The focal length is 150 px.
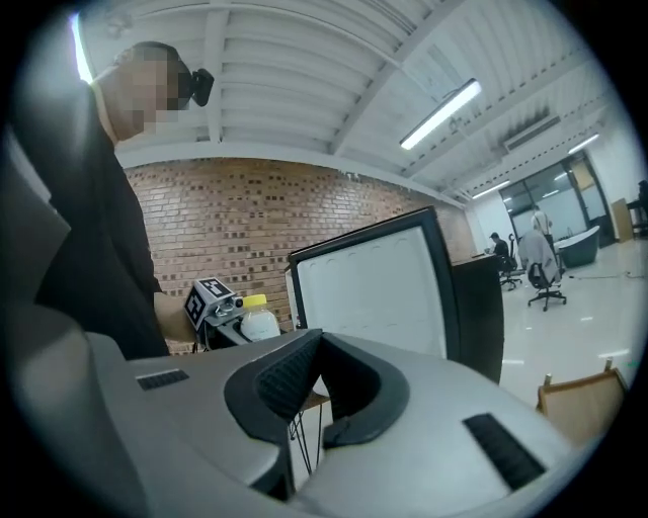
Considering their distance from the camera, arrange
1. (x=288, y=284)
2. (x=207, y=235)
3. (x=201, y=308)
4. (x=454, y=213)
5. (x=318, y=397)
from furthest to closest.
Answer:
1. (x=454, y=213)
2. (x=207, y=235)
3. (x=288, y=284)
4. (x=318, y=397)
5. (x=201, y=308)

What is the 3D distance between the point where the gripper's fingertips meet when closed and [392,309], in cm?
27.5

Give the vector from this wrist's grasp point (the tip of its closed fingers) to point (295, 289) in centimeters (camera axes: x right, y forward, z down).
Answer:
(-7.8, 35.3, 5.3)

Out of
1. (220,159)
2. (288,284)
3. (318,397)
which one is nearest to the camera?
(318,397)

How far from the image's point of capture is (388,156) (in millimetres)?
2258

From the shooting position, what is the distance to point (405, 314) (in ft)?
0.978

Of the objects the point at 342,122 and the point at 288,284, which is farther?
the point at 342,122

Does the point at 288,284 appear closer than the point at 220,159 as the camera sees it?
Yes

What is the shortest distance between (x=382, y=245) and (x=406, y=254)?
0.193ft

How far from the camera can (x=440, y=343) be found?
0.245 meters

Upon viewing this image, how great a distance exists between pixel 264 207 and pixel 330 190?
2.614 ft

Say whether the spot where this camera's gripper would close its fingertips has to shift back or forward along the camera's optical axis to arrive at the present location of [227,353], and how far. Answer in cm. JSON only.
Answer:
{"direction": "back", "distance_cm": 3.6}

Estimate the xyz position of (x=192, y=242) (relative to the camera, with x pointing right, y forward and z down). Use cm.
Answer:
(-107.5, 103.6, -11.1)

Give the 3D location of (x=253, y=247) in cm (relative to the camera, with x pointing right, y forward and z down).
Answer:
(-59.0, 123.5, -7.1)

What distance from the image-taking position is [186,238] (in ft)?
3.339

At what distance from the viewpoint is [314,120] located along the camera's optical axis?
1.503 meters

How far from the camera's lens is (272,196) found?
1.407 meters

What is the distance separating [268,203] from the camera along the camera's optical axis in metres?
1.373

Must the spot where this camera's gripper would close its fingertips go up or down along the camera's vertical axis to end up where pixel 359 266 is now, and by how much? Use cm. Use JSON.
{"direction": "up", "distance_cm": 2.6}

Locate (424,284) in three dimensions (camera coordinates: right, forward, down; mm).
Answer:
(212, 280, 61)

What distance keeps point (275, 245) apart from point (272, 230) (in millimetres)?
146

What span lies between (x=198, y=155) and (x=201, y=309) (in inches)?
73.74

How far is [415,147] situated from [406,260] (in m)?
2.900

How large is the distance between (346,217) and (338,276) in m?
1.425

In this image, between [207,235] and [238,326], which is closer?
[238,326]

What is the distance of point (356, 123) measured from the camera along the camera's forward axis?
145.2 centimetres

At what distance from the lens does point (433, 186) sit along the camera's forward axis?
3.071 m
